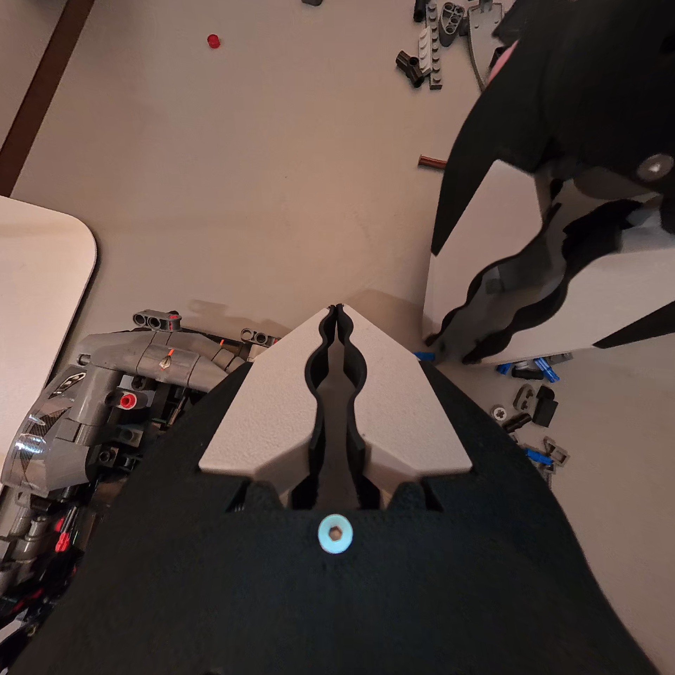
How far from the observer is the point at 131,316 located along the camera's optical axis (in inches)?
7.08

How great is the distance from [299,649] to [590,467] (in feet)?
0.655

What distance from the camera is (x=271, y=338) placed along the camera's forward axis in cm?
16.2

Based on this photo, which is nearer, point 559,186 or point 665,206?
point 665,206

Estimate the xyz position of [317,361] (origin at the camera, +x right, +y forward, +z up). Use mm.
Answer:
(-7, 100, -8)

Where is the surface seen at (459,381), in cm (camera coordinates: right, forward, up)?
(7.4, 17.1, -2.7)

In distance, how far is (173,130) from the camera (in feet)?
0.640

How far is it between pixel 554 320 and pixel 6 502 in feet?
0.994

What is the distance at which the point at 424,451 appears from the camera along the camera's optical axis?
0.067 metres

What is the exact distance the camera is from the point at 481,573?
0.045m

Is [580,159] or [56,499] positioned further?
[56,499]

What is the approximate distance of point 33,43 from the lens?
20.5 cm

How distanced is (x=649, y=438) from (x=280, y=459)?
22.1 cm

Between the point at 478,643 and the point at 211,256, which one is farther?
the point at 211,256

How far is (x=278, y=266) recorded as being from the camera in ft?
0.598

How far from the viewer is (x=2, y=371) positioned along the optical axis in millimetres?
173

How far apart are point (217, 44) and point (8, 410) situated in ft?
0.909

